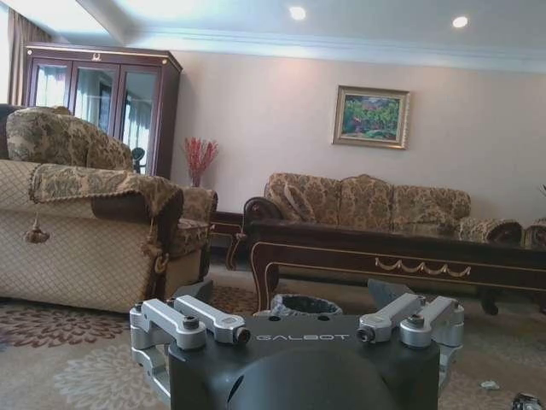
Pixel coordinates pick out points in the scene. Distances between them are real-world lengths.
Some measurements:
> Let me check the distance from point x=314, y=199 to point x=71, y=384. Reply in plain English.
Close to 8.8 ft.
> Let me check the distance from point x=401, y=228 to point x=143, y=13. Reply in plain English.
Close to 11.4 ft.
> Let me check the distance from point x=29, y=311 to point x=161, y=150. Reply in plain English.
Close to 7.6 ft.
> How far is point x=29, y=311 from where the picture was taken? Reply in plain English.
Point x=29, y=311 sits about 5.0 ft away.
